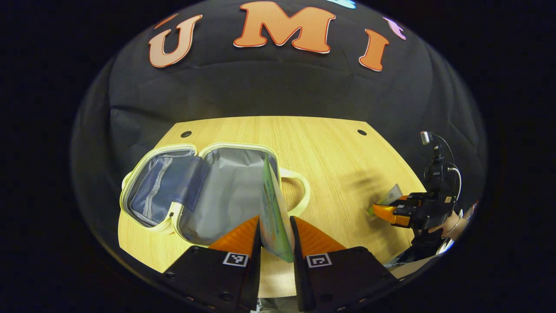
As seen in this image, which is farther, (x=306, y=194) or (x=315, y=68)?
(x=315, y=68)

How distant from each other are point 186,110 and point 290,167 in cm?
60.0

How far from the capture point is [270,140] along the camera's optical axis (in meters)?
0.536

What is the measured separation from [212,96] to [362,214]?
759 mm

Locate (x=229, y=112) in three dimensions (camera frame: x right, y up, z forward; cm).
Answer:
(-23.7, 24.3, 62.4)

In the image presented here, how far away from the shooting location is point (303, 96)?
1.931 feet

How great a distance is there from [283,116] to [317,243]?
68.4cm

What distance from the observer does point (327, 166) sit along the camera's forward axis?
1.459 ft

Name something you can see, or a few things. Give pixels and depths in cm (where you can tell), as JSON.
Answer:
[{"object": "flat green-and-white tube", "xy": [273, 208]}, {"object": "yellow suitcase", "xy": [204, 190], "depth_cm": 31.6}]

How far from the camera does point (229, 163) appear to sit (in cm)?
41.1

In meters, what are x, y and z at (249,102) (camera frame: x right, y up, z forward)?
(-0.129, 0.282, 0.594)

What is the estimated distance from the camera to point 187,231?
0.667ft

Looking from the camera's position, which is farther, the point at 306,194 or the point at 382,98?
the point at 382,98

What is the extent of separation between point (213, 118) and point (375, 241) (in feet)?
2.819

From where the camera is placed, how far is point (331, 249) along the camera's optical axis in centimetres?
7.0

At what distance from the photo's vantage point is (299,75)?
49.9cm

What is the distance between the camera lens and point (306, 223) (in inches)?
4.54

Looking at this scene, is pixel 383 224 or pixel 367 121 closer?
pixel 383 224
